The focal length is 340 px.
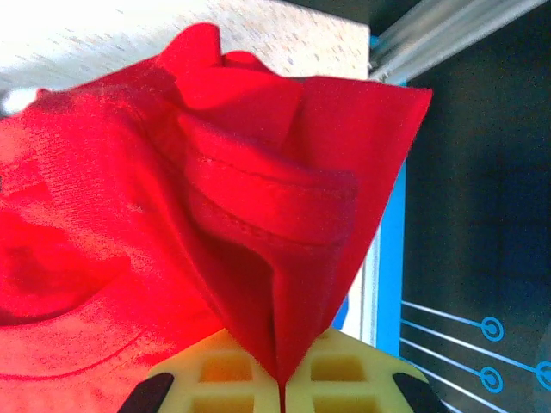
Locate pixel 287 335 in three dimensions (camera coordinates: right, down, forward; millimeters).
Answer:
(2, 26, 71)

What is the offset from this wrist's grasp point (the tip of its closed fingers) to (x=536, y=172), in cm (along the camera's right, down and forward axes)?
(17.5, -6.0, 13.3)

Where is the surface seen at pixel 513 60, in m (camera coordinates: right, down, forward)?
(0.174, -0.110, 0.245)

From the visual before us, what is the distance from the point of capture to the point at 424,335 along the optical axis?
1.008 feet

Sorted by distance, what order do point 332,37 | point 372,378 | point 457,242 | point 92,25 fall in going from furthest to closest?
point 332,37 > point 457,242 > point 92,25 > point 372,378

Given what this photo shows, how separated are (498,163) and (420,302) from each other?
0.14m

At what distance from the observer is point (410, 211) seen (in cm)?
33.5

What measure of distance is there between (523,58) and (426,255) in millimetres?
172

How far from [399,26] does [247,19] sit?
144 millimetres

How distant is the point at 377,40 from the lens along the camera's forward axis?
1.096 ft

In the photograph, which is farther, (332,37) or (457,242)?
(332,37)

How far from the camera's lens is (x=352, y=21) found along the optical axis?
0.32m

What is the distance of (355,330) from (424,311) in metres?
0.07

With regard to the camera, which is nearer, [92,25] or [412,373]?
[412,373]

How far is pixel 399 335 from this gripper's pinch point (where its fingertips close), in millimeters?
284

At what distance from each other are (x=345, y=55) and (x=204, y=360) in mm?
317

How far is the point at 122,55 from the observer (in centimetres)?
25.2

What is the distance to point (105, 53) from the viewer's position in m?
0.25

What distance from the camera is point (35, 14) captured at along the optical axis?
0.768 ft

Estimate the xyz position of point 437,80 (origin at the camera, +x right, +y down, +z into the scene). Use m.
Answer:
(0.150, -0.121, 0.312)

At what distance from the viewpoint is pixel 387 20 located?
314 mm

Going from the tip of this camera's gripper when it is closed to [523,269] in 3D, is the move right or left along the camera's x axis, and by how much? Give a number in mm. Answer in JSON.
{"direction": "right", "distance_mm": 168}

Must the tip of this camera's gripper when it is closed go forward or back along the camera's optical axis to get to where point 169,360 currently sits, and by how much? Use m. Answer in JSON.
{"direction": "back", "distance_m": 0.026}

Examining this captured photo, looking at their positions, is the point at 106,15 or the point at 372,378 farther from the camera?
the point at 106,15

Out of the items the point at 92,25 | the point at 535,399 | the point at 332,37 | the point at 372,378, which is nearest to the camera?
the point at 372,378

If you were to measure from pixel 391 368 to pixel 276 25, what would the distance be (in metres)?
0.30

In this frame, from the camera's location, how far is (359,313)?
31.4cm
